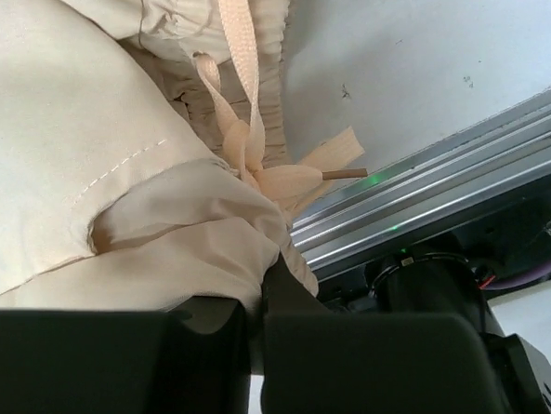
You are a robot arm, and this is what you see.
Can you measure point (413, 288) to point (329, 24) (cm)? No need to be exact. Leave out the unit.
15
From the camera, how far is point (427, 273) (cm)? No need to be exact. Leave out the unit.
21
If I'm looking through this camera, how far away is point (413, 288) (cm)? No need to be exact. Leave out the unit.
21
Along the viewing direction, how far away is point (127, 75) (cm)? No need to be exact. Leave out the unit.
12
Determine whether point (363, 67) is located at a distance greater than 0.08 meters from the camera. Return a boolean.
True
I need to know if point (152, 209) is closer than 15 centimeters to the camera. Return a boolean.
True
